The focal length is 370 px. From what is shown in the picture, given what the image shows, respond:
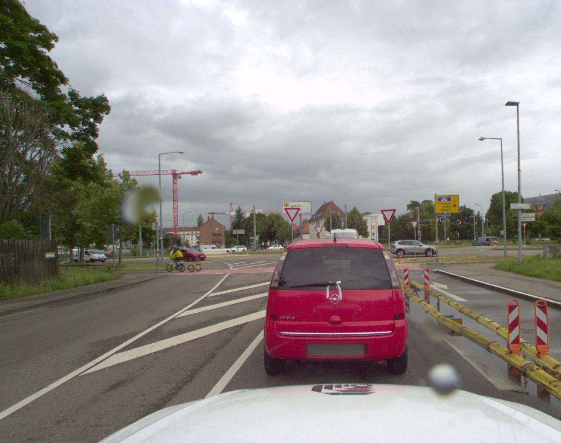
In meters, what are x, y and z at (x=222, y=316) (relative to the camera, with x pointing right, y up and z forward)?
(-1.18, -2.08, 8.43)

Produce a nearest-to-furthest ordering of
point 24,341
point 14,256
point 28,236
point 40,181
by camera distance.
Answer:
point 24,341, point 14,256, point 28,236, point 40,181

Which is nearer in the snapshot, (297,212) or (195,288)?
(195,288)

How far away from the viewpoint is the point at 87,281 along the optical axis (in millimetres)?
18407

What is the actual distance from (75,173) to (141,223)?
12.1 metres

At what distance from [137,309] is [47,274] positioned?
8.65 meters

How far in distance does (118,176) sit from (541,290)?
36.3m

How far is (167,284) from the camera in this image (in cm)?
1829

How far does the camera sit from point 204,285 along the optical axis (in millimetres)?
16462

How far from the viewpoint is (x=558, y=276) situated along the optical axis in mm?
11312

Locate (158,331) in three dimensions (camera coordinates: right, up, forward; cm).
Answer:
(-221, -206, 740)

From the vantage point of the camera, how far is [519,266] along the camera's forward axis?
14602 millimetres

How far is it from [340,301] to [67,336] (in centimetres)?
592

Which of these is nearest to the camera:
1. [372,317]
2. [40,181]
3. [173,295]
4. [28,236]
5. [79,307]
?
[372,317]

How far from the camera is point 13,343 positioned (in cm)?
745

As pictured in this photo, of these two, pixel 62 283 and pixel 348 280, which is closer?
pixel 348 280

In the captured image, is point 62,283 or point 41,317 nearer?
point 41,317

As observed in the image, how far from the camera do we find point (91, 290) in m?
16.2

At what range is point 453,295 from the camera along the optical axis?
1018 cm

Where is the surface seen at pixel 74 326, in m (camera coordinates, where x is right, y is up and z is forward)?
(-4.31, -2.26, 8.76)

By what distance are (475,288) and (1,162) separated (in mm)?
19124

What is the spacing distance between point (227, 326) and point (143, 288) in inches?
437

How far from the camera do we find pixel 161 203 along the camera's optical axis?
110 ft
